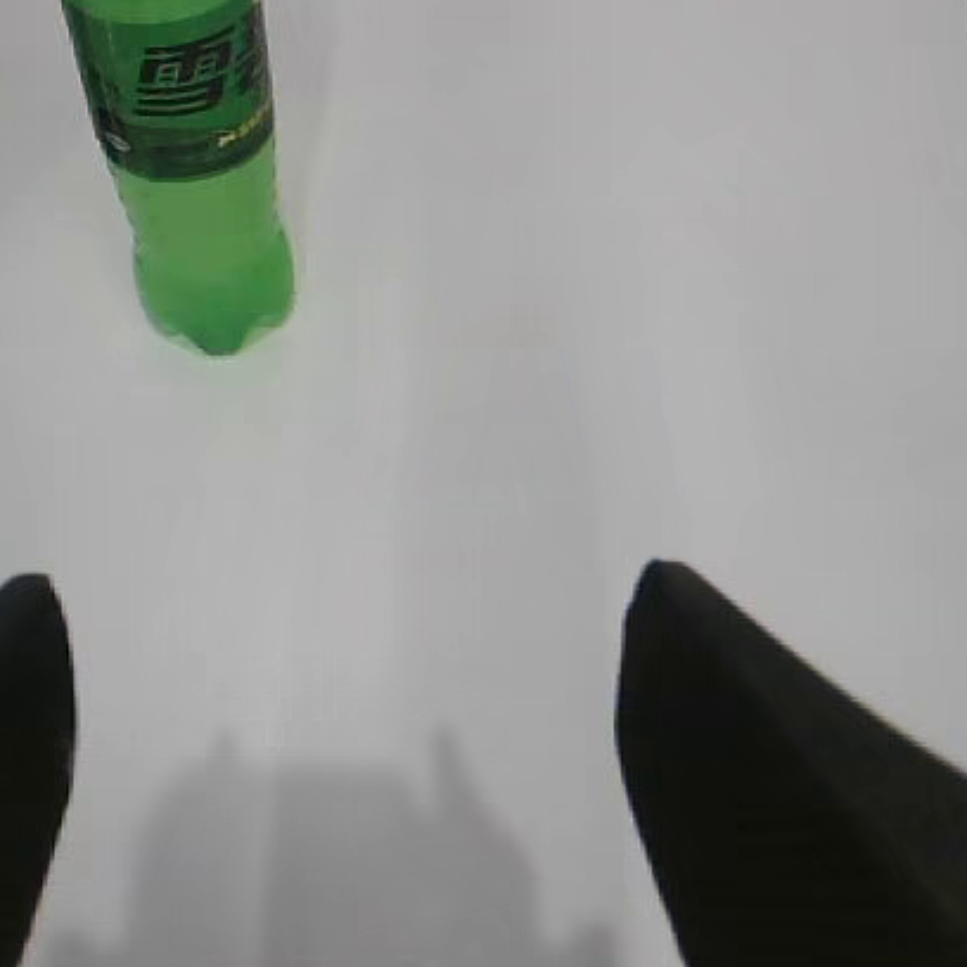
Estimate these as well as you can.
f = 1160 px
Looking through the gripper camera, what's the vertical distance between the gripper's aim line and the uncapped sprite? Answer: Up: 1.0 cm
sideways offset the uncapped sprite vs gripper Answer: Left: 4.6 cm
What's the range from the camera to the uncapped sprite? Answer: 35.0 cm
